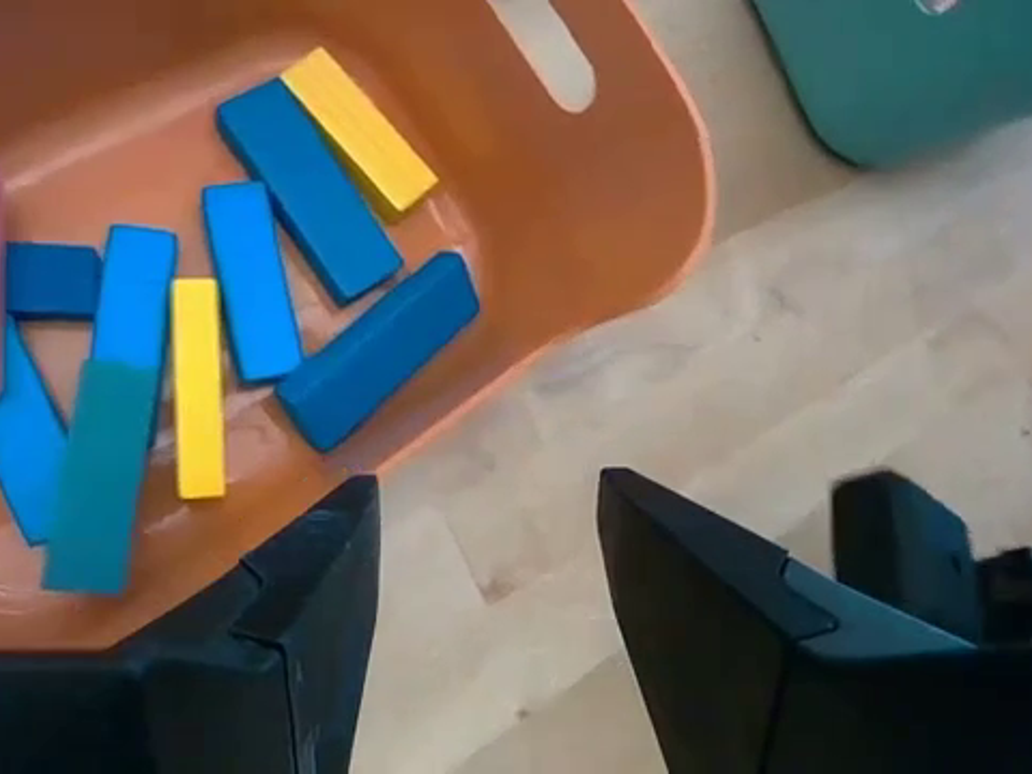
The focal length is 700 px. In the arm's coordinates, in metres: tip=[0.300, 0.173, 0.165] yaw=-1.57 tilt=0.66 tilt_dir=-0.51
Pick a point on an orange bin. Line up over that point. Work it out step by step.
Orange bin: pixel (624, 218)
Spot straight below the gripper: (291, 531)
Gap right in the picture ≈ 0.085 m
Gap up in the picture ≈ 0.097 m
Picture right, in the arm's axes = (cos(yaw), sin(yaw)) = (cos(-1.57), sin(-1.57)) = (0.001, -1.000)
Picture up, in the arm's axes = (-sin(yaw), cos(yaw)) = (1.000, 0.001)
Move = gap right × picture right + gap up × picture up = 0.085 × (0.001, -1.000) + 0.097 × (1.000, 0.001) = (0.097, -0.085) m
Target = tip + move = (0.300, 0.173) + (0.097, -0.085) = (0.397, 0.088) m
Distance to move = √(0.097² + (-0.085)²) = 0.129 m
Already lined up (within 0.02 m)? 0.129 ≥ 0.02, so no
